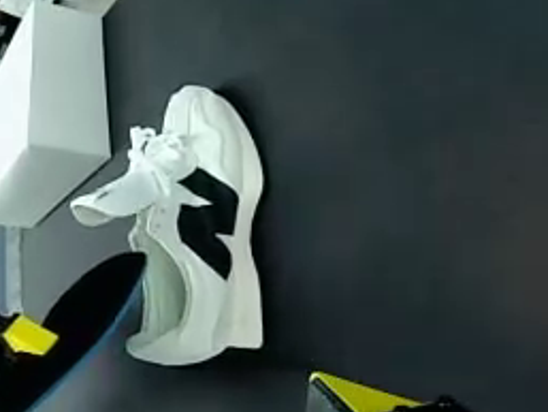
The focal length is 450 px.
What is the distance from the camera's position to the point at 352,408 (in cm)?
8.9

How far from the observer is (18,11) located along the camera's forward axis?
2.96m

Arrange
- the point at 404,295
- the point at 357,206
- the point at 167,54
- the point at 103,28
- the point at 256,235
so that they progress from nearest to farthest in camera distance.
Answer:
the point at 404,295
the point at 357,206
the point at 256,235
the point at 167,54
the point at 103,28

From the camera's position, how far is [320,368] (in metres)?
0.37

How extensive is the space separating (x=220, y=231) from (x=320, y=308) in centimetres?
11.4

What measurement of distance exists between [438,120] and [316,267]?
162 mm

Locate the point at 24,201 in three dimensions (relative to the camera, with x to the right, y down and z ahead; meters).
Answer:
(-0.459, -0.010, 0.739)

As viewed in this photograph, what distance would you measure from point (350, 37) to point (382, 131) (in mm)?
96

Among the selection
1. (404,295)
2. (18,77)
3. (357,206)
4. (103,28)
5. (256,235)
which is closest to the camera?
(404,295)

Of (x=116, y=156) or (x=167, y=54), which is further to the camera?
(x=116, y=156)

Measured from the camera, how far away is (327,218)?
0.39m

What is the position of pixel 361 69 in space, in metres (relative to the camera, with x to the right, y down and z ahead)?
(0.081, -0.118, 0.379)

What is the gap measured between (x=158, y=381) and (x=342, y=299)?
0.28 meters

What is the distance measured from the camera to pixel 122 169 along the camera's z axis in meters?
0.64

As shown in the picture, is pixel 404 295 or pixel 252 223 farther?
pixel 252 223

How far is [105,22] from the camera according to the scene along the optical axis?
74.0 cm

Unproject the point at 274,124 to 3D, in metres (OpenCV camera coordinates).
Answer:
(0.002, -0.080, 0.443)

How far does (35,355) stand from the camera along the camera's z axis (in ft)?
0.94

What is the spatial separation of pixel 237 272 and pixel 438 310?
184mm

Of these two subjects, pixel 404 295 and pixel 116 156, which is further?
pixel 116 156

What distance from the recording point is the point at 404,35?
35.2cm

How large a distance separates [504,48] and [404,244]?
16.9 centimetres

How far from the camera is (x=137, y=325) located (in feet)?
1.86
